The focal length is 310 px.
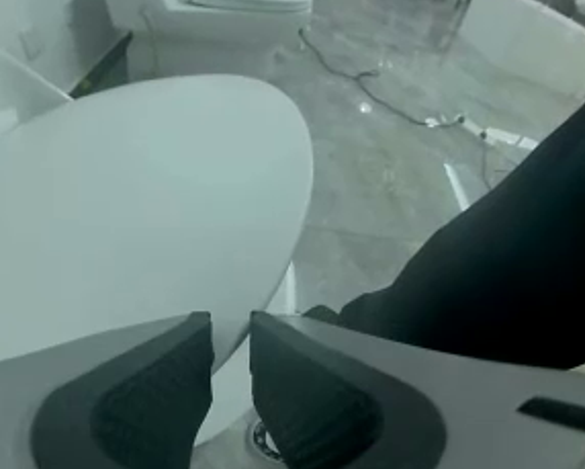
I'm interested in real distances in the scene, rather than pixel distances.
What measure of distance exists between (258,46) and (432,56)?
1593mm

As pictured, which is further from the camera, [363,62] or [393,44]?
[393,44]

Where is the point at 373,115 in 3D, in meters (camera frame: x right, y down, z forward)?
(0.370, -0.506, 1.310)

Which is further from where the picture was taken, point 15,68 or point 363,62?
point 363,62

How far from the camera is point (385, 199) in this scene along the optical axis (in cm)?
104.0

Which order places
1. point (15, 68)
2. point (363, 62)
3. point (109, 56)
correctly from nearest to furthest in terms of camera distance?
point (15, 68) < point (109, 56) < point (363, 62)

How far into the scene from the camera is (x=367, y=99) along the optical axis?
137.9cm

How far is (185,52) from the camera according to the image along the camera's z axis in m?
0.928

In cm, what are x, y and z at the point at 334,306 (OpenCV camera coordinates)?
(10.4, 17.7, 79.4)

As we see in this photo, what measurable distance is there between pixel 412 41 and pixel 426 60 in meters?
0.300

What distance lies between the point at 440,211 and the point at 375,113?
1.758ft

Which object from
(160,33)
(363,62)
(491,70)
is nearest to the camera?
(160,33)

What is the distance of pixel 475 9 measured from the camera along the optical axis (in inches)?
89.54

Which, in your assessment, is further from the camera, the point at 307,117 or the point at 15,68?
the point at 307,117

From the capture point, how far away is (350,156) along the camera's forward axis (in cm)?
111.7

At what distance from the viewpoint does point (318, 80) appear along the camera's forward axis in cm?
138.1

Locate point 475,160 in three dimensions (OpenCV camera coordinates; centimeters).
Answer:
(81.0, -28.7, 129.0)

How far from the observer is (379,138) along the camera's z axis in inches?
48.02

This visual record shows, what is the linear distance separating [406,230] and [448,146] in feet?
1.924

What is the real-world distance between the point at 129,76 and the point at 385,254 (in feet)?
3.699

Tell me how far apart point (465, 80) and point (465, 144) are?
0.816 meters

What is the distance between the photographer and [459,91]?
1.687 m

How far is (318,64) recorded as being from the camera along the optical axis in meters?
1.485
